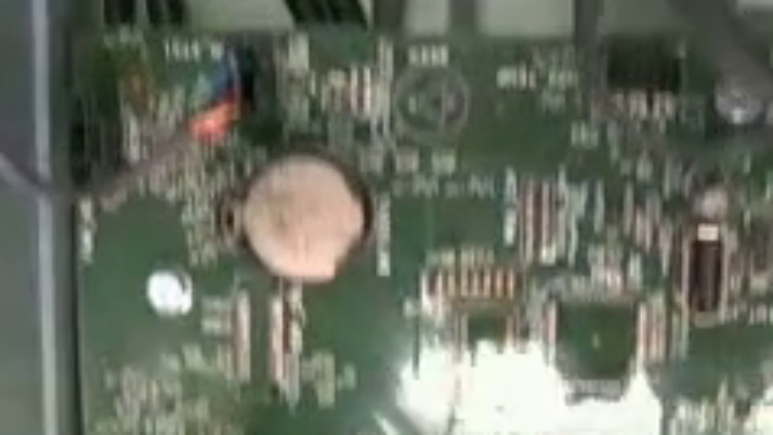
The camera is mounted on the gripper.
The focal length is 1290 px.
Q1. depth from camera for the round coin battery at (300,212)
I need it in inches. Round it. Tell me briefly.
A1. 8 in.

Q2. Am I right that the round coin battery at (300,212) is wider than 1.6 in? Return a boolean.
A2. False

